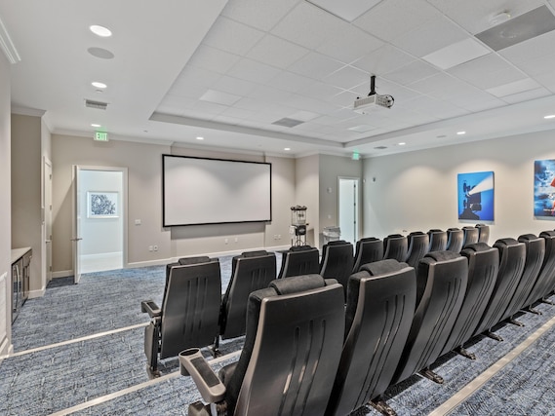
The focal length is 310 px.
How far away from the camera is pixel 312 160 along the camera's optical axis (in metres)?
8.69

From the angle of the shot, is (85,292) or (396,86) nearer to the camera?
(396,86)

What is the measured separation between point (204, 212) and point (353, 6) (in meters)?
6.07

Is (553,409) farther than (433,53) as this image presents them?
No

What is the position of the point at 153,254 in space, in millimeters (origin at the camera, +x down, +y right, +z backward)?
(1069, -2822, -7073)

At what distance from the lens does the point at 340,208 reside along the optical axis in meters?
9.76

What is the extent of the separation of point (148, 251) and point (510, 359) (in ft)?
21.8

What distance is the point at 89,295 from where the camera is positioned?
481 centimetres

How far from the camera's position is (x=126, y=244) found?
22.0 ft

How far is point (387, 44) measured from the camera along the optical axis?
304cm

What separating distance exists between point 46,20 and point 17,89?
2009 mm

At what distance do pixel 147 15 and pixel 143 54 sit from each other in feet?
2.29

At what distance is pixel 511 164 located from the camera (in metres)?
6.29

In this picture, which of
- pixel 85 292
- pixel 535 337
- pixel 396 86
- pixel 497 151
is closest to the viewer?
pixel 535 337

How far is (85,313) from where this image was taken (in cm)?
404

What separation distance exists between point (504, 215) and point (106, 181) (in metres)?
9.97

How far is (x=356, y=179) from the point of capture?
31.2ft

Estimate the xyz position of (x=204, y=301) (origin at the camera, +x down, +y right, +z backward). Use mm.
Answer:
(757, -588, -2488)

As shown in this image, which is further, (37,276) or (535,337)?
(37,276)

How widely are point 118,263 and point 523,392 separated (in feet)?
24.8

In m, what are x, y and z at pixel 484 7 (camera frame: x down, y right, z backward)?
(-1.64, 1.69, -2.44)

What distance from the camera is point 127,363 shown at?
2691 mm

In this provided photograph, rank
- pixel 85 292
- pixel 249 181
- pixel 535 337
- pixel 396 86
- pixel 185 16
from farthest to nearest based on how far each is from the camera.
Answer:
pixel 249 181, pixel 85 292, pixel 396 86, pixel 535 337, pixel 185 16
